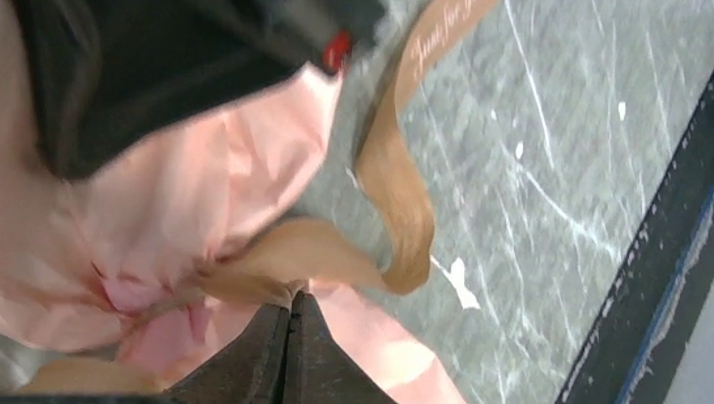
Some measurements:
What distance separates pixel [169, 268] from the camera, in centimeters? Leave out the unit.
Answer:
19
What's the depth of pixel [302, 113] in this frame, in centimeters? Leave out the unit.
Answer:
22
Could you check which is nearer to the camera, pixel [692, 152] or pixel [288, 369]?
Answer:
pixel [288, 369]
